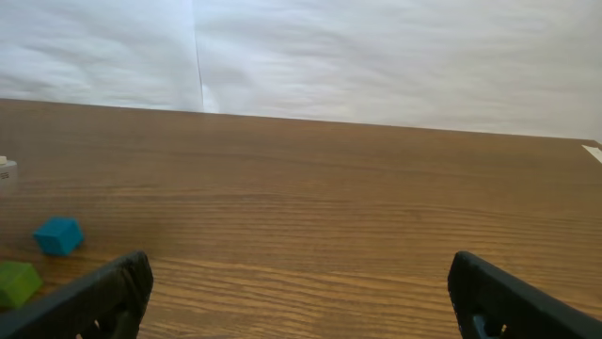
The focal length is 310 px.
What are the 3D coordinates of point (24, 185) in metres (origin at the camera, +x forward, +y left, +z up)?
(0.406, 0.365, -0.018)

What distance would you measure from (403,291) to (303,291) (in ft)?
0.316

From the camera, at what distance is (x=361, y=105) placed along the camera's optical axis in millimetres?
610

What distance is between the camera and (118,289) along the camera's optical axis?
0.084 metres

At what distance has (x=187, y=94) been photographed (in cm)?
62.5

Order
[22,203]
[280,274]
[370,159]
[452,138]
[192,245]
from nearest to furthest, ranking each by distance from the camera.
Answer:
[280,274] → [192,245] → [22,203] → [370,159] → [452,138]

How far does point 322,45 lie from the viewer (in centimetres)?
55.4

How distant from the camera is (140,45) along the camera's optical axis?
22.86 inches

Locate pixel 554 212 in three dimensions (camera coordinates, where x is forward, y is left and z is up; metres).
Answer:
(0.412, -0.344, -0.053)

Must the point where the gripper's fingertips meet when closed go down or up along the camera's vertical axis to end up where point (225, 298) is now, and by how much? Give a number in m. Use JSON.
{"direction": "down", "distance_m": 0.085}

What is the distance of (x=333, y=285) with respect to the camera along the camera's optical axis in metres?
0.298

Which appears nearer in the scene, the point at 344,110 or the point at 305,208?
the point at 305,208

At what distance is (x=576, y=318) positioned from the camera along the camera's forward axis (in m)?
0.061

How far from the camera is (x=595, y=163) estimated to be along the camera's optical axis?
1.752 ft

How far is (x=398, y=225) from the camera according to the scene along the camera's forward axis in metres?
0.376

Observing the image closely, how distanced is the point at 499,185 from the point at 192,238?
440 millimetres

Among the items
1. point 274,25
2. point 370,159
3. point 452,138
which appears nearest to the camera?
point 370,159

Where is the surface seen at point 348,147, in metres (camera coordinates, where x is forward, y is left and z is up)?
(0.541, -0.086, 0.045)

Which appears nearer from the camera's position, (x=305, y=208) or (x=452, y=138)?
(x=305, y=208)

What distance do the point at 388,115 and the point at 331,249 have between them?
372mm

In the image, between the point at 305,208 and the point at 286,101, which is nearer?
the point at 305,208

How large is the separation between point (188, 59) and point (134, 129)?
0.545ft

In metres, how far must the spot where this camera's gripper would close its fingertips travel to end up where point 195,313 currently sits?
0.212

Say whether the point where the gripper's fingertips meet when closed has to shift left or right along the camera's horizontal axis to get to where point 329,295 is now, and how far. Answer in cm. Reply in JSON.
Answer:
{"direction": "right", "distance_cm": 2.8}

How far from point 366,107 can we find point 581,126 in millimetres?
428

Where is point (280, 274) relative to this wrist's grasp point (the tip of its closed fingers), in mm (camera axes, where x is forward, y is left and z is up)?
(207, 19, -71)

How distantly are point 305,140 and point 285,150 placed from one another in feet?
0.170
